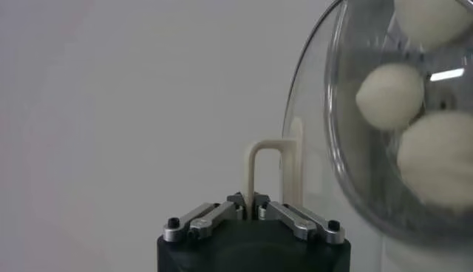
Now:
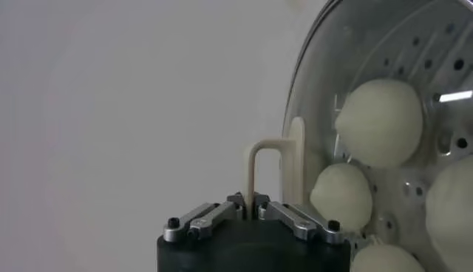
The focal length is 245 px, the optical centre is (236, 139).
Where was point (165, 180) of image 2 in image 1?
[199, 130]
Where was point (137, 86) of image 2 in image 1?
[176, 37]
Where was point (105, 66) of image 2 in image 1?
[147, 16]
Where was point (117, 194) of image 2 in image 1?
[153, 140]
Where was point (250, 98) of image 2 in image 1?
[285, 54]
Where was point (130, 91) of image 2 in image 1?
[169, 41]
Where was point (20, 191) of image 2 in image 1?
[65, 132]
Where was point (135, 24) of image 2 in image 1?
out of view
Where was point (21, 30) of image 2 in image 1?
out of view
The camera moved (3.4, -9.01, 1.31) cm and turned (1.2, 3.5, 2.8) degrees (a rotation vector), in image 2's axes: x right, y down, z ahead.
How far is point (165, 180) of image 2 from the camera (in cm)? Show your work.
Match in image 1: (199, 130)
Lens distortion: small
Without the rotation = (199, 130) rotated by (-1.2, -3.5, -2.8) degrees = (183, 137)
Parallax in y = 137 − 180 = -43 px
Pixels from centre = 137 − 139 = -2 px
Depth = (focal length × move down − pixels from centre × move ahead) / parallax = (245 × (-9.01) − (-2) × 1.31) / (-43) = (-2207.45 − (-2.62)) / (-43) = -2204.83 / (-43) = 51.3 cm
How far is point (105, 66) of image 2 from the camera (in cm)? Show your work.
Match in image 1: (147, 16)
Lens distortion: small
Without the rotation = (147, 16) rotated by (-1.2, -3.5, -2.8) degrees = (125, 24)
Parallax in y = 24 − 66 = -42 px
Pixels from centre = 24 − 139 = -115 px
Depth = (focal length × move down − pixels from centre × move ahead) / parallax = (245 × (-9.01) − (-115) × 1.31) / (-42) = (-2207.45 − (-150.65)) / (-42) = -2056.8 / (-42) = 49.0 cm
